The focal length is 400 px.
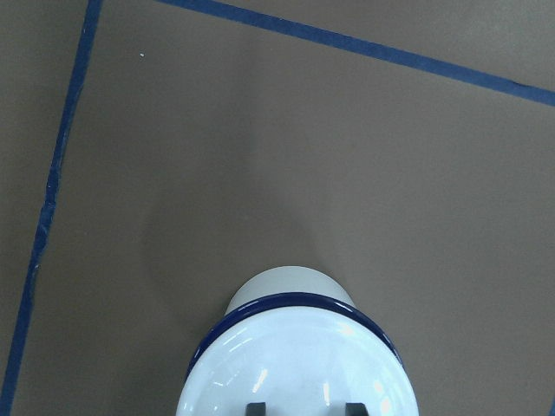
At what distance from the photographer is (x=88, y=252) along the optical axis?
0.942 feet

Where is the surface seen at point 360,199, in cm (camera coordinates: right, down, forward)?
(5.8, -0.7, 28.4)

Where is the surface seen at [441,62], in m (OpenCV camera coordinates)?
(0.113, -0.102, 0.278)

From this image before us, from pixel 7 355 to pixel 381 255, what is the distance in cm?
28.0

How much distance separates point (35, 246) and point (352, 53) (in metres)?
0.261

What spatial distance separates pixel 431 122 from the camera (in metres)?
0.281

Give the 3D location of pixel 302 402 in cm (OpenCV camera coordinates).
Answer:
(1.0, 7.6, 15.9)

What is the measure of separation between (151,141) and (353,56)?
0.152m

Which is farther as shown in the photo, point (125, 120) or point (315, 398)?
point (125, 120)

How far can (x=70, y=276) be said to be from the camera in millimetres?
288

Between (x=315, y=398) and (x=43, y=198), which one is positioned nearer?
(x=315, y=398)

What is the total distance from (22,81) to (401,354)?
0.331 meters

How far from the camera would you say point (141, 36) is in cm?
27.8

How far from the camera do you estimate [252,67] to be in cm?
27.9

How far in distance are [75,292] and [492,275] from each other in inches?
11.78

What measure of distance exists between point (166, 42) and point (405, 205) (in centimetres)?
20.1

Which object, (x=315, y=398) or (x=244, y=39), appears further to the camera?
(x=244, y=39)

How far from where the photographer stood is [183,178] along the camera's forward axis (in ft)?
0.931

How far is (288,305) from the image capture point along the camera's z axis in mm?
194

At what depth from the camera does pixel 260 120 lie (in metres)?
0.281

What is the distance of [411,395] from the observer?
0.170 metres
